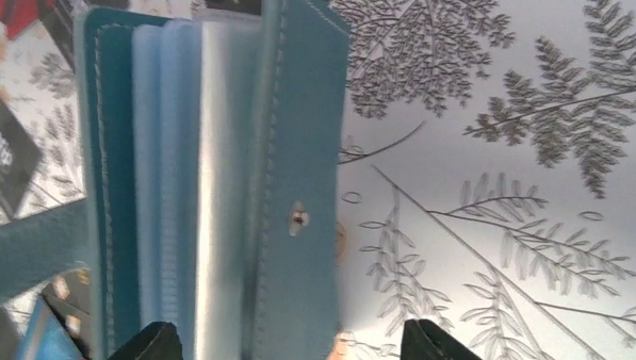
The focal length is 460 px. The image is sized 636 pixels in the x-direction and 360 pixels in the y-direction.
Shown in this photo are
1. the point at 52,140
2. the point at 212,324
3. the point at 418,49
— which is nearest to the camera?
the point at 212,324

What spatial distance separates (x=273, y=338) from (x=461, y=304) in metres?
0.068

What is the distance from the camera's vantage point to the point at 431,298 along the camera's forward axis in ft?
0.486

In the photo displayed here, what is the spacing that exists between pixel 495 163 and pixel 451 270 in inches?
1.39

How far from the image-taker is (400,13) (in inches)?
6.15

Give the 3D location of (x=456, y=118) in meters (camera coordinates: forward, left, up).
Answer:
(0.147, -0.043, 0.019)

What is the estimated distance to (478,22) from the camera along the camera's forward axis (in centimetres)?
14.4

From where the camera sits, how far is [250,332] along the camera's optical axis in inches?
3.73

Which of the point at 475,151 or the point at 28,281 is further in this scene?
the point at 475,151

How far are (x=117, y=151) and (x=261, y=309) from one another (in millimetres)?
47

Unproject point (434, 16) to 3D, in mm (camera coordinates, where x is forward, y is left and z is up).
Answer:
(151, -37, 53)

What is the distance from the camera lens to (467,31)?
146 mm

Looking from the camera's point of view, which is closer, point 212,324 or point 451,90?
point 212,324

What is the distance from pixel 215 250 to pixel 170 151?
24mm

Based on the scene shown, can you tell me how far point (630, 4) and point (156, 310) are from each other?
145 mm

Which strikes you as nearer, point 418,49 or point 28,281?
point 28,281

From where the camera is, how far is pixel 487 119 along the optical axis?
14.2 cm

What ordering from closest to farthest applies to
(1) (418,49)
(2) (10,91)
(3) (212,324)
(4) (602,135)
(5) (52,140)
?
1. (3) (212,324)
2. (4) (602,135)
3. (1) (418,49)
4. (5) (52,140)
5. (2) (10,91)

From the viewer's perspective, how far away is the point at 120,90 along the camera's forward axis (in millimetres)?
99

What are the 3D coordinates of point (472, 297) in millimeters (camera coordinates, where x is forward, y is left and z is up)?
(142, -47, -36)

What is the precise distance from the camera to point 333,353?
163mm

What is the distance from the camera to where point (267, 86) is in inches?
3.36
